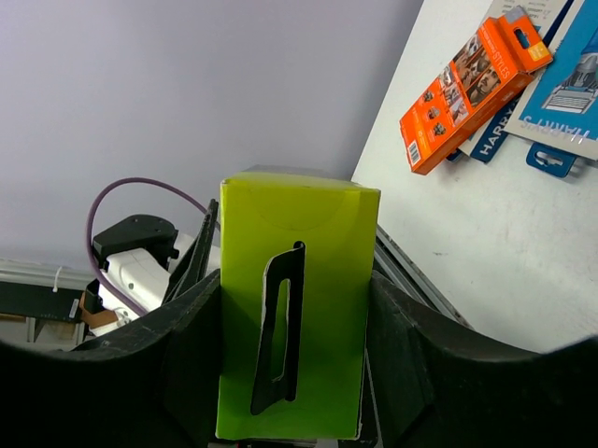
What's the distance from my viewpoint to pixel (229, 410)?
0.133 metres.
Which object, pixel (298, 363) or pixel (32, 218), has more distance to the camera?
Pixel (32, 218).
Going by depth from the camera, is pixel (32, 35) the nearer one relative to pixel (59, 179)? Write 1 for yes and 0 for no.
1
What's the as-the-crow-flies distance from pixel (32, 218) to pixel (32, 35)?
0.332 metres.
